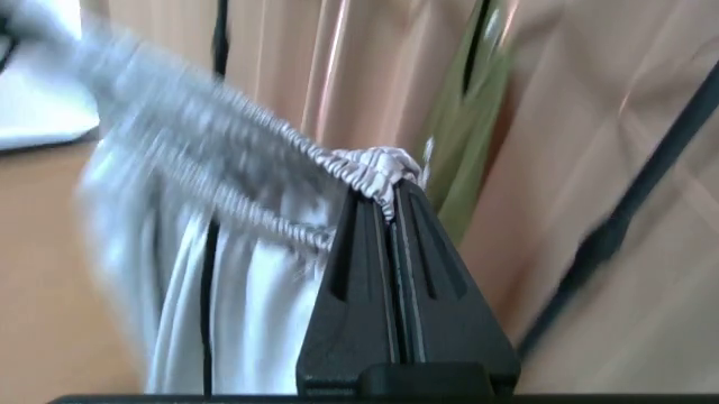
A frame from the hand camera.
| pixel <334, 75> distance to camera | 76.0 cm |
| true distance pixel <690, 231> to pixel <302, 119> | 72.1 cm |
| lens-to-pixel <536, 342> distance | 69.4 cm |
